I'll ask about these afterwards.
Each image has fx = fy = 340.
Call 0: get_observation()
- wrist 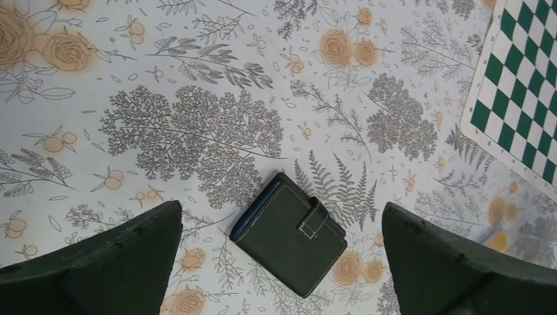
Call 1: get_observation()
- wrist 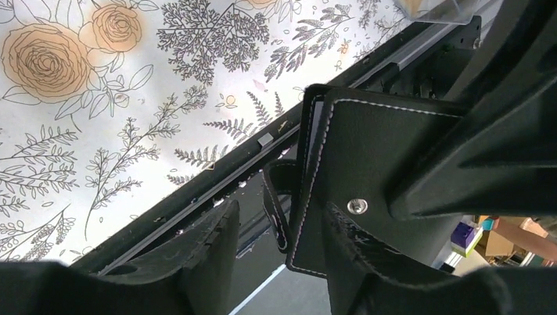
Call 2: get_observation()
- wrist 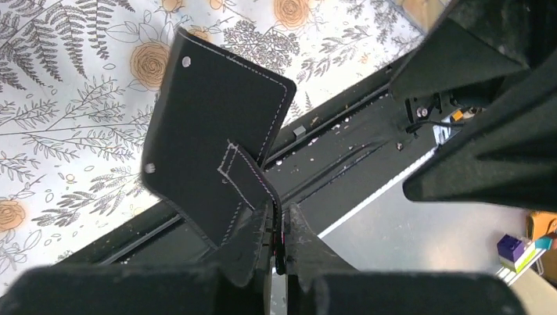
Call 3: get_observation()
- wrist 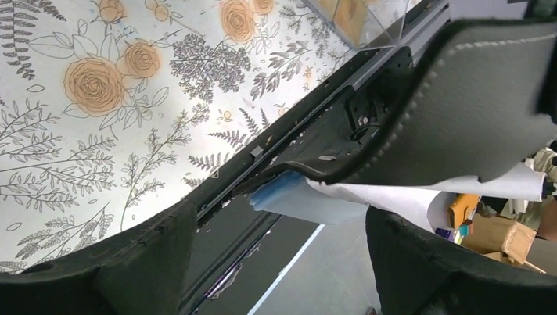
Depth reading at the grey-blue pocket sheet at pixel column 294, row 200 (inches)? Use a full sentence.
Relative to the camera, the grey-blue pocket sheet at pixel column 294, row 200 sits at a depth of 5.4 inches.

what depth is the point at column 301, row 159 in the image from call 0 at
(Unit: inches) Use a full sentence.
The distance between the camera and the point at column 301, row 159 in the image from call 0 comes out to 13.3 inches.

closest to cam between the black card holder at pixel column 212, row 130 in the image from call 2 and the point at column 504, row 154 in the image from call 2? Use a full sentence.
When the black card holder at pixel column 212, row 130 in the image from call 2 and the point at column 504, row 154 in the image from call 2 are compared by distance to the camera, the closer is the point at column 504, row 154 in the image from call 2.

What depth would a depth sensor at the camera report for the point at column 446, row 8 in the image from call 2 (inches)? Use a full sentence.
The camera is separated from the point at column 446, row 8 in the image from call 2 by 7.5 inches.

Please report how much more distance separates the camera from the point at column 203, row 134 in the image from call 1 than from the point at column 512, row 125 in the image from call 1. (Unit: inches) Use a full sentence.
Along the depth axis, the point at column 203, row 134 in the image from call 1 lies beyond the point at column 512, row 125 in the image from call 1 by 5.5 inches.

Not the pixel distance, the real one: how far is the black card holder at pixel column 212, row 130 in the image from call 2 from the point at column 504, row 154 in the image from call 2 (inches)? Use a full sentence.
The point at column 504, row 154 in the image from call 2 lies at a distance from the black card holder at pixel column 212, row 130 in the image from call 2 of about 5.4 inches.

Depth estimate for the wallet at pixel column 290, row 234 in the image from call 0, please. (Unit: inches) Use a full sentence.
The wallet at pixel column 290, row 234 in the image from call 0 has a depth from the camera of 12.2 inches.

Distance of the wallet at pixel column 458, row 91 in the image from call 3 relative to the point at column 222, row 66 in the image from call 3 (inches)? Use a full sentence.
Measured point to point, the point at column 222, row 66 in the image from call 3 and the wallet at pixel column 458, row 91 in the image from call 3 are 10.5 inches apart.

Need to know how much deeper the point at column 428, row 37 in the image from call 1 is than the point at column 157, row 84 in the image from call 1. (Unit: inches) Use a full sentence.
The point at column 428, row 37 in the image from call 1 is more remote from the camera than the point at column 157, row 84 in the image from call 1 by 6.9 inches.

